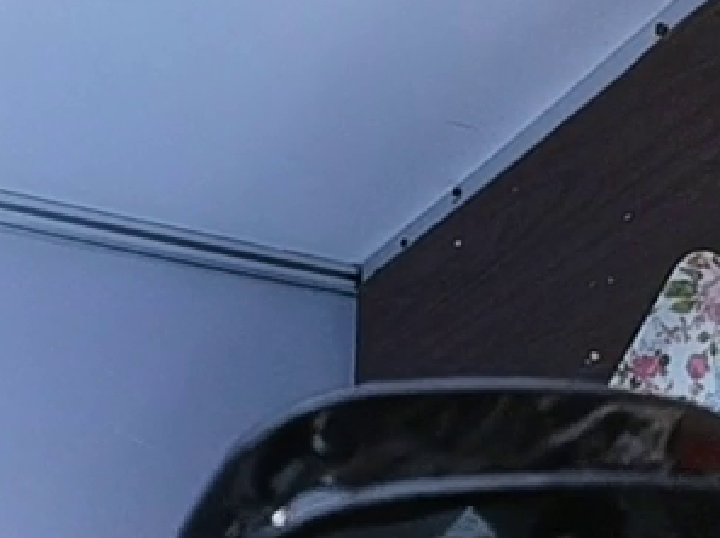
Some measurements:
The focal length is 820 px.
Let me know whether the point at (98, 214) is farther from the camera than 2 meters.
no

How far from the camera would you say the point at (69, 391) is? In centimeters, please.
74.6 centimeters.

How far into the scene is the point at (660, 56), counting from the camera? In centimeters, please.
Estimated at 48.4 centimeters.

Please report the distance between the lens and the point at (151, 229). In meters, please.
0.825 meters or so.

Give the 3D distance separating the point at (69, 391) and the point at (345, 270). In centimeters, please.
About 31.6 centimeters.

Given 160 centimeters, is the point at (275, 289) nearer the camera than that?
yes

